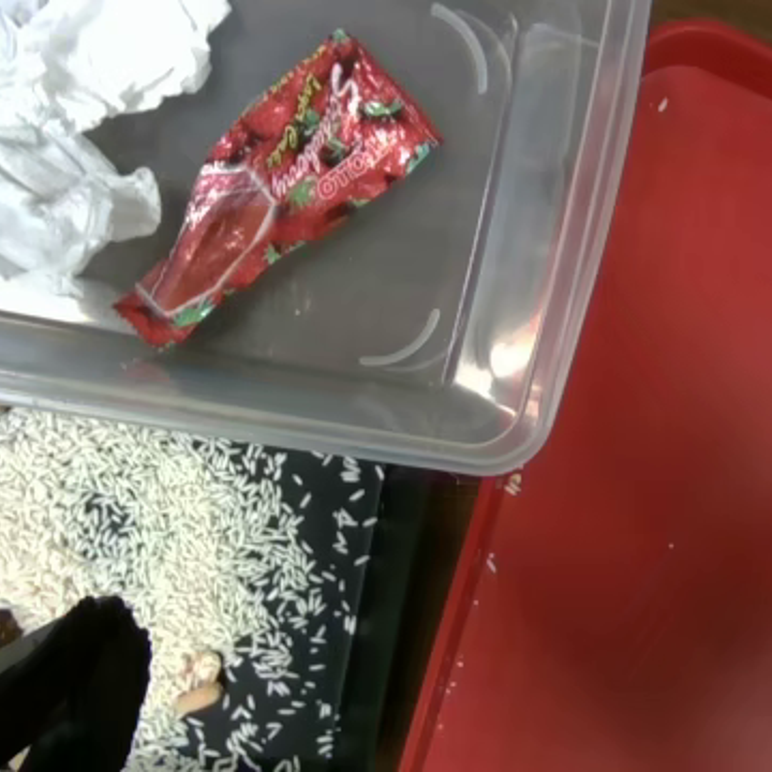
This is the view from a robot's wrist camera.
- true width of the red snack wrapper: 4.5 cm
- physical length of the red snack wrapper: 13.3 cm
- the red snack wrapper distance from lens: 25.9 cm
